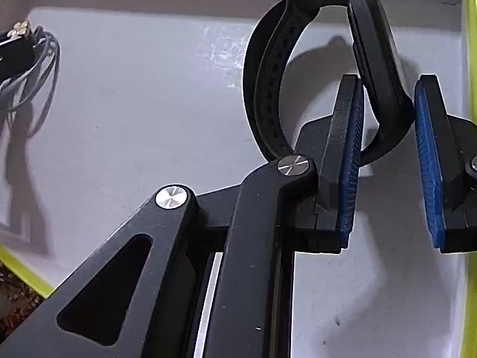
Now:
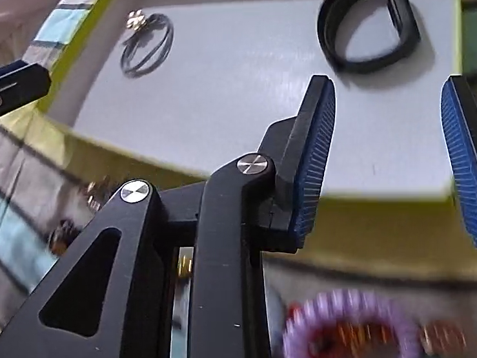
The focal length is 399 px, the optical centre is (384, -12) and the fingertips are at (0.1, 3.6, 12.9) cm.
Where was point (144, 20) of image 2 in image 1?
[28, 34]
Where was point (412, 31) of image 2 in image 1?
[388, 90]
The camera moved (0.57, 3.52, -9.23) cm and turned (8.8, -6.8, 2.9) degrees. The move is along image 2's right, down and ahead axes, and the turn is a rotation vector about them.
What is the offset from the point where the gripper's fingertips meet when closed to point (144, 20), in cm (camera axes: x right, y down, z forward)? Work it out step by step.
Match in image 1: (28, 34)
Lens distortion: too large to triangulate
Depth by eye ≈ 26.8 cm
Right of the camera ≈ -18.6 cm
Down from the camera ≈ 2.4 cm
From the fingertips = (right, down, depth) − fingertips = (-18.6, 2.4, 26.8) − (0.1, 3.6, 12.9) = (-18.7, -1.2, 13.9) cm
If I closed now, would that point be between the fingertips? no
